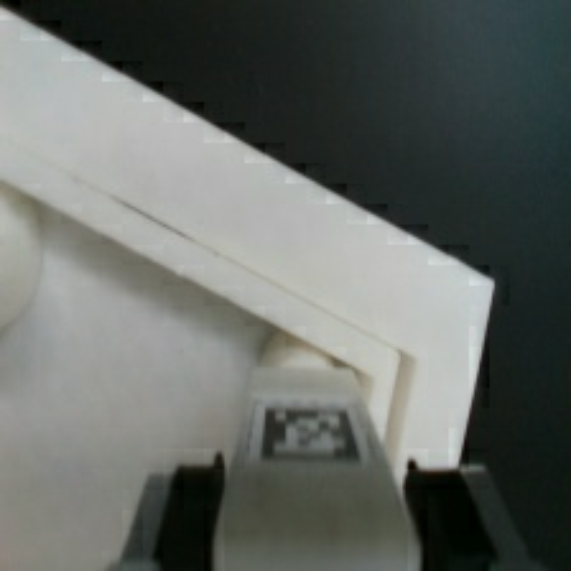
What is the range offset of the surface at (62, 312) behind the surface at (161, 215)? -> roughly 1.1 in
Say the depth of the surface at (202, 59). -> roughly 5.6 in
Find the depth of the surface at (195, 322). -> roughly 5.9 in
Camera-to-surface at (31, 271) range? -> roughly 5.6 in
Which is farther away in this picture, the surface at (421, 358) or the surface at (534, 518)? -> the surface at (534, 518)
